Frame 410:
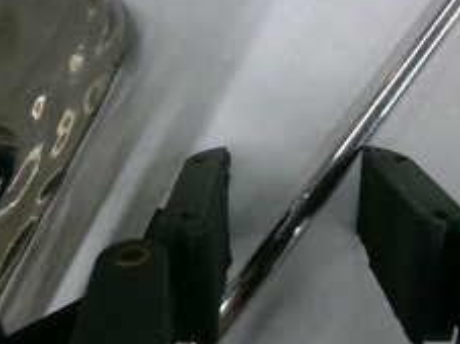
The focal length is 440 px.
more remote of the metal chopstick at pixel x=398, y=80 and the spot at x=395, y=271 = metal chopstick at pixel x=398, y=80
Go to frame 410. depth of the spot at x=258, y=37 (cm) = 11
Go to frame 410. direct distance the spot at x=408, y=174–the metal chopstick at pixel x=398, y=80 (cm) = 4
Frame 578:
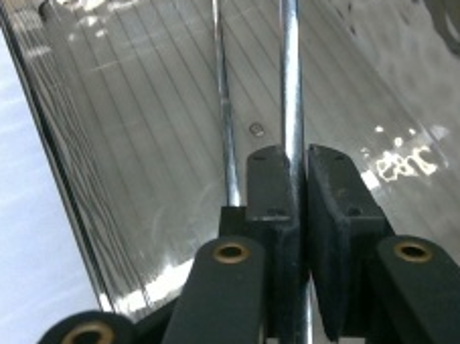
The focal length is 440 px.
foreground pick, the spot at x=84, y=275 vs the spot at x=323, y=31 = spot at x=84, y=275
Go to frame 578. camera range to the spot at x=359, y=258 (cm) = 7
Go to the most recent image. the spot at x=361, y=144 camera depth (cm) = 21
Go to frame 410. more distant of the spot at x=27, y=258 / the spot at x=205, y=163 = spot at x=27, y=258
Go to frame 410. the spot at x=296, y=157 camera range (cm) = 11
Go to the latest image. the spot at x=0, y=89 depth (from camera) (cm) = 23
